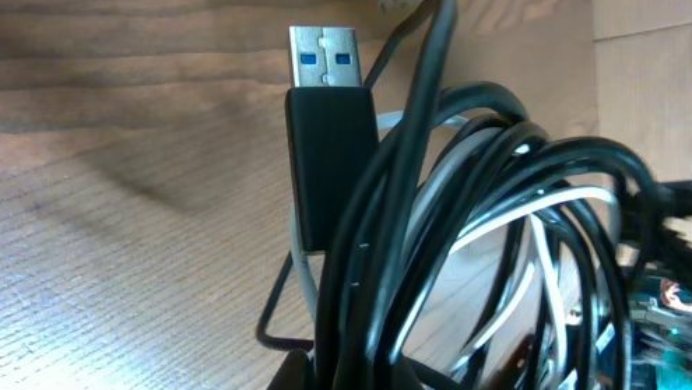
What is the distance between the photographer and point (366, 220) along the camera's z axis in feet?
0.283

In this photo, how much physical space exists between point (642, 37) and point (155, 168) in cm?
76.1

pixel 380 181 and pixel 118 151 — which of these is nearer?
pixel 380 181

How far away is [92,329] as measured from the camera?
20.9cm

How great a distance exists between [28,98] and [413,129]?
0.589ft

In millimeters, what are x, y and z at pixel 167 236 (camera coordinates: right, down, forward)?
(-92, 22, 234)

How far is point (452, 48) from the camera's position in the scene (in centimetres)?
42.5

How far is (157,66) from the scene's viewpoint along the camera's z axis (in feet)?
0.748

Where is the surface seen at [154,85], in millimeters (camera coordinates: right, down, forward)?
(-95, -54, 227)

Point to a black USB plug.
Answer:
[326, 118]

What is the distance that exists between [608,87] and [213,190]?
2.406 feet

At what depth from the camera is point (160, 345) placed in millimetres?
232

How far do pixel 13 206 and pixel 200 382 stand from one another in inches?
5.18

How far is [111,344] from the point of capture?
8.44 inches

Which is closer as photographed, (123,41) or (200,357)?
(123,41)

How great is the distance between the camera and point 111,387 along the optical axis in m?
0.215

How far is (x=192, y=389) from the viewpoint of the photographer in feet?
0.806
